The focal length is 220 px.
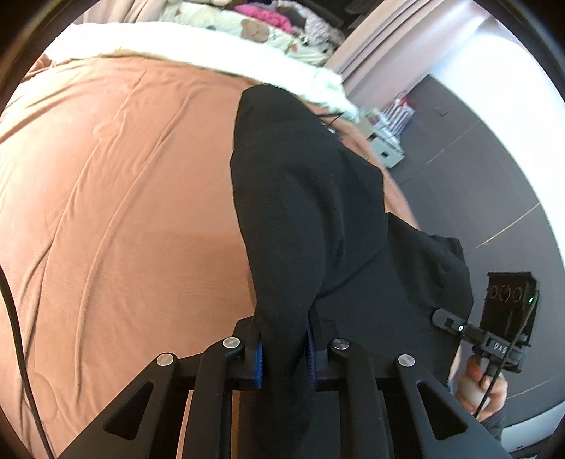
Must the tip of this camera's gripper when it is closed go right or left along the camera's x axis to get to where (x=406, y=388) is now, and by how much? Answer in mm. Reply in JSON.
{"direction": "right", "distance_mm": 39}

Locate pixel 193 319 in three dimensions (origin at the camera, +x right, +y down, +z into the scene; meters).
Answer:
(-0.095, 0.080, 0.209)

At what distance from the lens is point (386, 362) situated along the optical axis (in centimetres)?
6.7

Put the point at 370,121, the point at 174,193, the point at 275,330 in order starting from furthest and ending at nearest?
the point at 370,121 → the point at 174,193 → the point at 275,330

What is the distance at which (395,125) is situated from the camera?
5.014 feet

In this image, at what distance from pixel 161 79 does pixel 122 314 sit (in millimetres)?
570

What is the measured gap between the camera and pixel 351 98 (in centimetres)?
143.7

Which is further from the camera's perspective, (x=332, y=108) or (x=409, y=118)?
(x=409, y=118)

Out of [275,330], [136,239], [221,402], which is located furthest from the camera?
[136,239]

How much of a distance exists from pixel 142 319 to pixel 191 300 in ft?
0.200

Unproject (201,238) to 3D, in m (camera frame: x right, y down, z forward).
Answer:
(-0.103, -0.008, 0.262)

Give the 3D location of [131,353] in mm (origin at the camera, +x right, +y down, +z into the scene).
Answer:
(-148, 106, 155)

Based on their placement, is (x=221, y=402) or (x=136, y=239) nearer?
(x=221, y=402)

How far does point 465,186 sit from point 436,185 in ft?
0.844

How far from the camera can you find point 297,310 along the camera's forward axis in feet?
0.295

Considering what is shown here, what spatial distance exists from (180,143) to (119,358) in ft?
1.103

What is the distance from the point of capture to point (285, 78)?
70.6 centimetres

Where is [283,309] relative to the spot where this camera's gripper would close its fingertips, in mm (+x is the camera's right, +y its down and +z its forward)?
(0, -8, -42)

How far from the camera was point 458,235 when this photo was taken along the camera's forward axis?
1214 mm

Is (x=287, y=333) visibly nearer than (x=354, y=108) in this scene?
Yes

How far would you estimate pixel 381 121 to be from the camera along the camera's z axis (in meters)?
1.378

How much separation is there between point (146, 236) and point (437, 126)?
80.02 inches

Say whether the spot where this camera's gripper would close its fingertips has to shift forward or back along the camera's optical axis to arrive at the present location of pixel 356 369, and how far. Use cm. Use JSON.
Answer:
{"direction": "back", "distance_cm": 7.0}

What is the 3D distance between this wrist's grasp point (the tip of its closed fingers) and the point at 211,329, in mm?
127

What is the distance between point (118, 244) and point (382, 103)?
2105 mm

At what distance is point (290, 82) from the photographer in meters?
0.710

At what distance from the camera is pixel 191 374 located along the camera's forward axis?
0.063 metres
